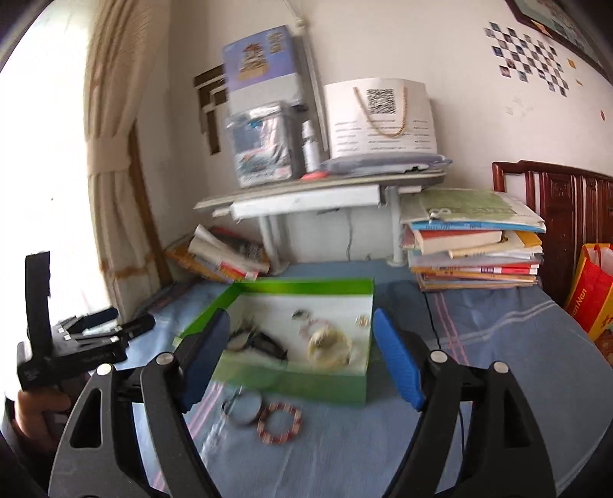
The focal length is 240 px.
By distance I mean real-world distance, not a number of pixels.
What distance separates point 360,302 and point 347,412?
20.7cm

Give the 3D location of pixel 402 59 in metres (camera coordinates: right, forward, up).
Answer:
(0.270, 0.444, 0.515)

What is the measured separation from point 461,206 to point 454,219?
0.069 metres

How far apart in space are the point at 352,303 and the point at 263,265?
0.928 ft

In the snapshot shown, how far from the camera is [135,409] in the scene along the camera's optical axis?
23.1 centimetres

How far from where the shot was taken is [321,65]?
502 millimetres

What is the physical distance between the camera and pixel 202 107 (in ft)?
2.010

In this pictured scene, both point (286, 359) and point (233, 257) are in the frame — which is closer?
point (286, 359)

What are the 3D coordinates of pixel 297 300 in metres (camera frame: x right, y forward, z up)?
(-0.012, 0.448, -0.099)

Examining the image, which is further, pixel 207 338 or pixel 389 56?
pixel 389 56

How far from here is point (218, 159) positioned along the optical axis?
668 mm

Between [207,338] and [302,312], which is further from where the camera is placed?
[302,312]

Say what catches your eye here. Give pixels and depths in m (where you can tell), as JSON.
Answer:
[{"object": "green box", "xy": [291, 383], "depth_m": 0.247}, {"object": "red beaded bracelet", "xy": [279, 423]}, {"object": "blue cloth", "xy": [498, 345]}, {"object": "metal bangle", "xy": [243, 406]}]

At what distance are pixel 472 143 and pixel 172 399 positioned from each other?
29.19 inches

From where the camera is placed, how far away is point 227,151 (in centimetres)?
65.3

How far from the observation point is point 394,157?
13.92 inches

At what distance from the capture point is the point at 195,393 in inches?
2.62

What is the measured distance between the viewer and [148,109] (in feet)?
1.716
